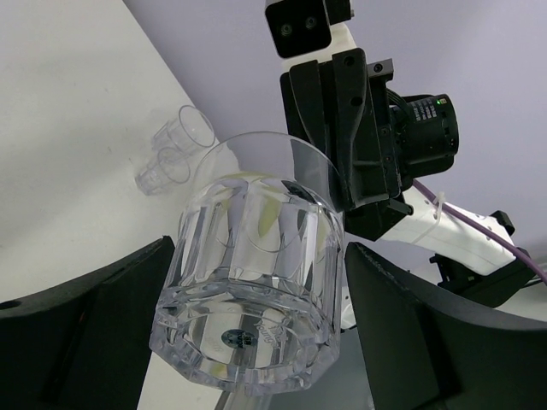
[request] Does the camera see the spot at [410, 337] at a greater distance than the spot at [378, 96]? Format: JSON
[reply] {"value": false}
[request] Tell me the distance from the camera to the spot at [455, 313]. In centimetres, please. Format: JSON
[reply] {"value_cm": 7.3}
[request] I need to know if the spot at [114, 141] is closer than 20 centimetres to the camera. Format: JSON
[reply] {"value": false}
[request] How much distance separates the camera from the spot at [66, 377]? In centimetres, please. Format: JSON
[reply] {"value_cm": 7.4}
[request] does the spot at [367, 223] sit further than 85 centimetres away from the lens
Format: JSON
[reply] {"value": false}
